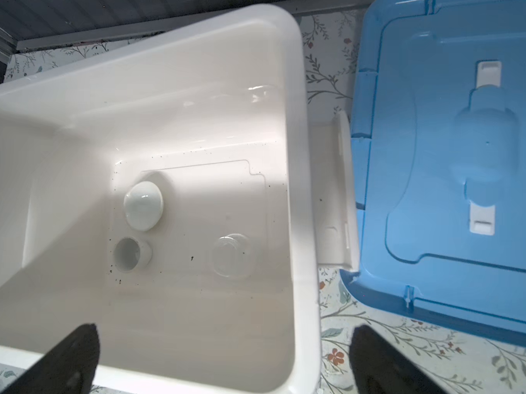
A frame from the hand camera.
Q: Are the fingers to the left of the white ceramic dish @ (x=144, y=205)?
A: nope
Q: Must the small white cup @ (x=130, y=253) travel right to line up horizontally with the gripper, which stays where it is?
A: yep
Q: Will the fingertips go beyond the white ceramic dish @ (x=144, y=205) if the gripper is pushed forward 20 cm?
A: nope
